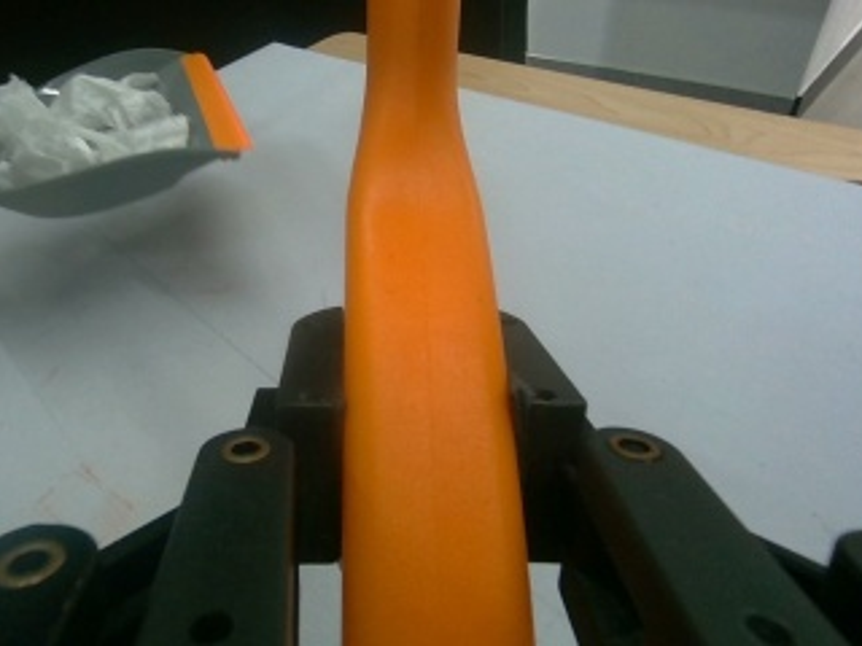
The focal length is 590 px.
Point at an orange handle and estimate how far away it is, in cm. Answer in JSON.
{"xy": [435, 569], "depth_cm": 6.8}
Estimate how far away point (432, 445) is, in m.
0.076
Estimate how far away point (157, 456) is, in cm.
27.0
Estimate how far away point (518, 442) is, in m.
0.078
